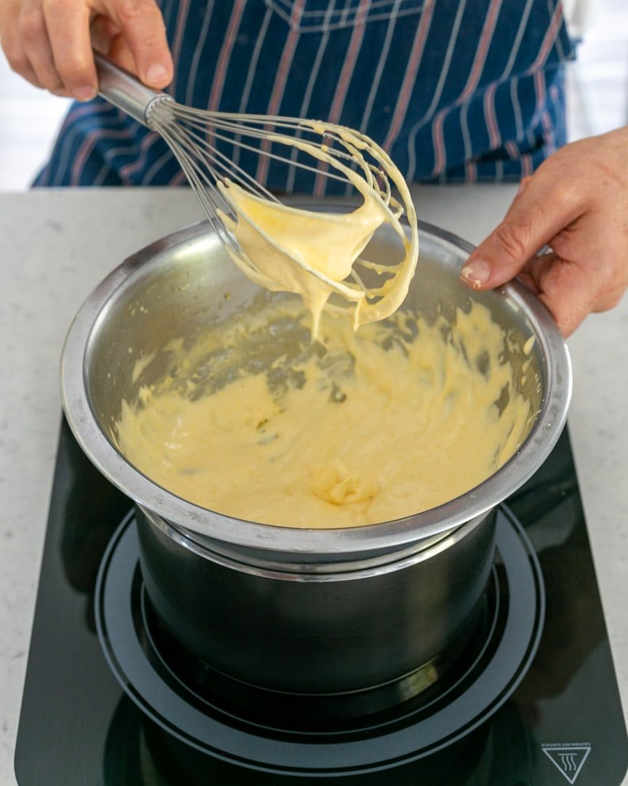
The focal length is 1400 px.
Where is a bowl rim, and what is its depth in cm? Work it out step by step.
Location: (311, 538)
Edge pixels: (67, 420), (554, 443)
Size in pixels = sqrt((554 - 67)^2 + (443 - 420)^2) = 488 px
Physical size: about 21.5 cm
Depth = focal length * physical size / size in pixels = 1400 * 21.5 / 488 = 61.7 cm
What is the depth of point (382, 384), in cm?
83.1
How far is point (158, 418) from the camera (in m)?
0.79
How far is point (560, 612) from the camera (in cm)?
72.9
